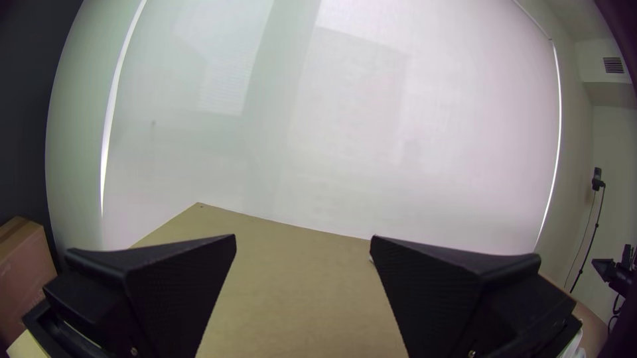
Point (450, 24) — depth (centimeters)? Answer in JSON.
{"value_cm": 49.2}

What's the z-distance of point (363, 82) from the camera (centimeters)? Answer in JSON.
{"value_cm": 52.9}

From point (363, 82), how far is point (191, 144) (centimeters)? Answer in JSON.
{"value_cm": 47.0}

